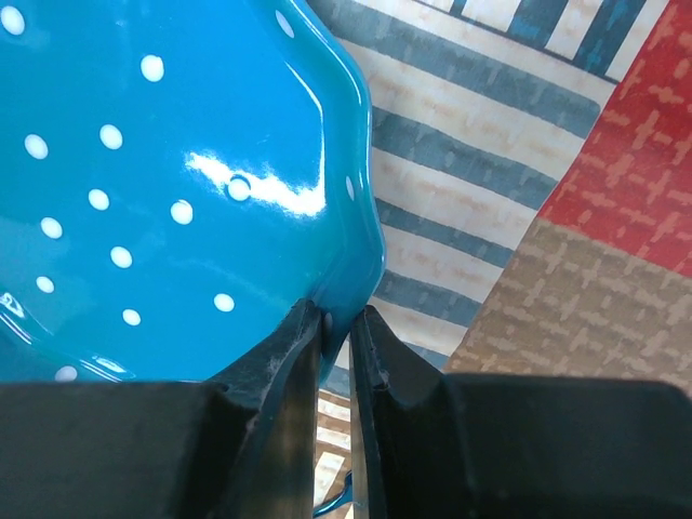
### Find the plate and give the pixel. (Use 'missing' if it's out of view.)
(141, 162)

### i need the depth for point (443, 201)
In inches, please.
5.8 inches, roughly.

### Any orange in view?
nope

